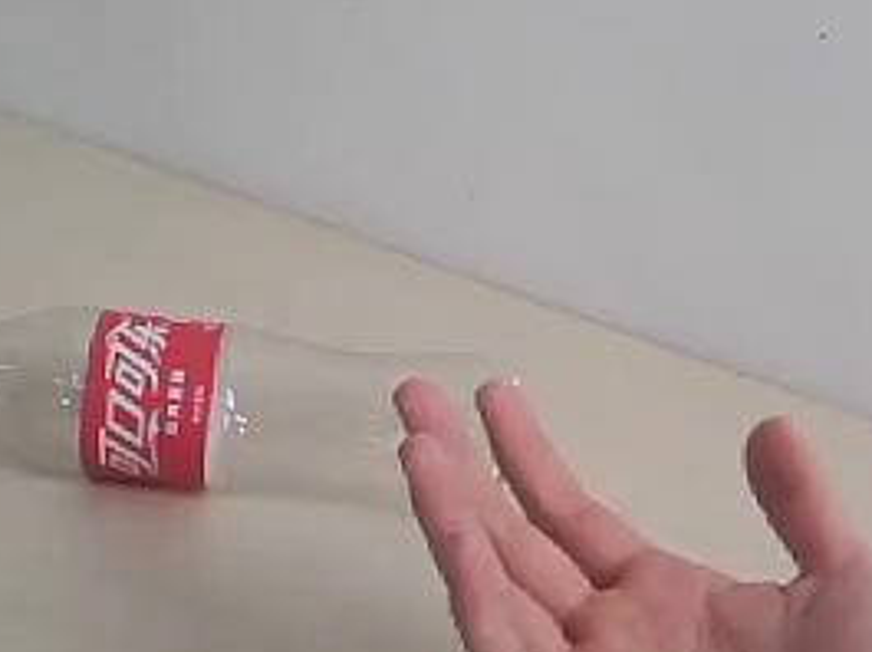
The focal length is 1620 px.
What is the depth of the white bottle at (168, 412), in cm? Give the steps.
Real span ≈ 6.1 cm
Opposite edges: (159, 484), (180, 321)
Span in pixels = √((180 - 159)² + (484 - 321)²) = 164 px
Distance from the camera = focal length × real span / span in pixels = 1620 × 6.1 / 164 = 60.3 cm
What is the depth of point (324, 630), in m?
0.559
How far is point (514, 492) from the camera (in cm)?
42.0
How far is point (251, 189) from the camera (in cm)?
87.0
